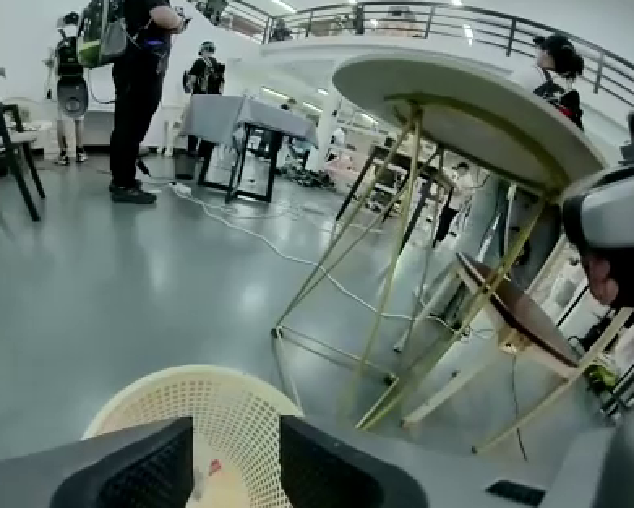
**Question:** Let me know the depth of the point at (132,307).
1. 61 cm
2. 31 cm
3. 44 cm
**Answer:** 1

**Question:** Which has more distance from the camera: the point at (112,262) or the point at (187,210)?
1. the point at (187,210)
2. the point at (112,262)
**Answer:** 1

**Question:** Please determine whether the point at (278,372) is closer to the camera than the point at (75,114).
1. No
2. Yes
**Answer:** 2

